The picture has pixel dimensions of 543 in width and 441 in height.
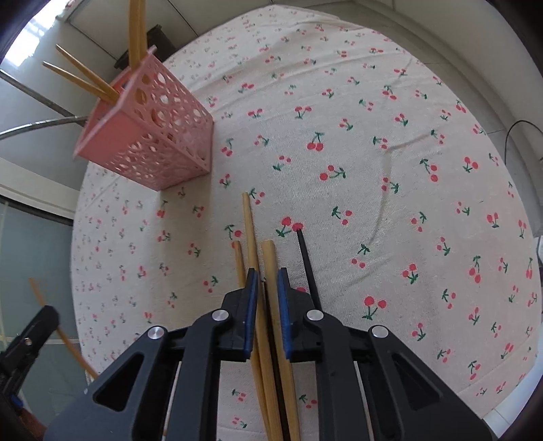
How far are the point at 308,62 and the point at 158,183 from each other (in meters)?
0.193

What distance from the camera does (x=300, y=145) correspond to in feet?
0.485

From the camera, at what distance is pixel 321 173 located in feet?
0.452

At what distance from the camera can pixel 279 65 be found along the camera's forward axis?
0.573ft

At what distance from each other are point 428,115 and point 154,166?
229 mm

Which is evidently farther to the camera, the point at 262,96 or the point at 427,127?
the point at 262,96

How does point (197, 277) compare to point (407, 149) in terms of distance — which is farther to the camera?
point (197, 277)

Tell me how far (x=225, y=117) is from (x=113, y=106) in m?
0.110

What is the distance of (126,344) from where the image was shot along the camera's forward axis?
0.171 metres

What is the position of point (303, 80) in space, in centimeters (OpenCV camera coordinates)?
(3.4, -13.6, 16.2)

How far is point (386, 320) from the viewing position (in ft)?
0.338

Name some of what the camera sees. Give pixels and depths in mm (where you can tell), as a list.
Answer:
- basket (153,136): 112 mm
- black chopstick (305,258): 129 mm
- cable (521,120)
- loose wooden chopsticks (268,258): 135 mm

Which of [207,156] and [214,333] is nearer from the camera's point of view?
[214,333]

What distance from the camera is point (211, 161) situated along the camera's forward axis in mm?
175

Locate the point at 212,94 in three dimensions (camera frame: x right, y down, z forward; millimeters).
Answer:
(-62, -146, 198)

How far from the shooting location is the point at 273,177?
0.150m

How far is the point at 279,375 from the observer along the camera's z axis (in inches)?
4.54

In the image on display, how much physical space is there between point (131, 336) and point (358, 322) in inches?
8.81
